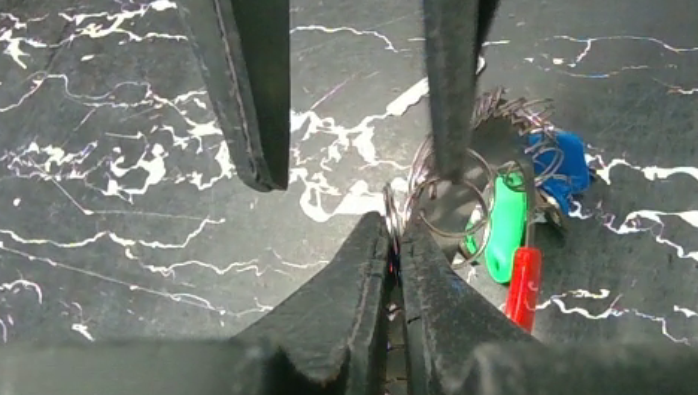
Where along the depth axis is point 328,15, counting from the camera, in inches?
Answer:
Roughly 14.2 inches.
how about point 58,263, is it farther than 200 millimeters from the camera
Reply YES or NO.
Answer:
YES.
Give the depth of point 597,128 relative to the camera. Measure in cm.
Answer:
Roughly 27.3 centimeters.
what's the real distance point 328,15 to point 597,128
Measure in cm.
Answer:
Roughly 16.6 centimeters.
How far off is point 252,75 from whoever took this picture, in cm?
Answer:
Roughly 10.9 centimeters.
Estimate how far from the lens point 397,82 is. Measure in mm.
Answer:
Roughly 325 millimeters.
